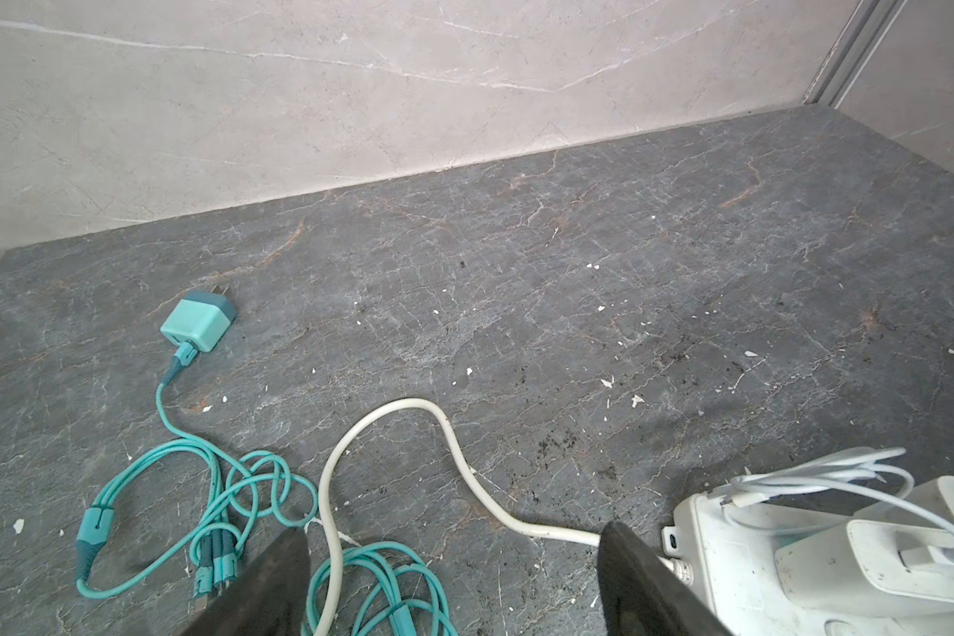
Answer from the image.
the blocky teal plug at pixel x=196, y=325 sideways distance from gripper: Left by 22.5 cm.
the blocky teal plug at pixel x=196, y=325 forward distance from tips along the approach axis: 24.5 cm.
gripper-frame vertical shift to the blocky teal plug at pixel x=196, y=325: Down by 6.1 cm.
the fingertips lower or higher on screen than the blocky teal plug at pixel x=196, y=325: Lower.
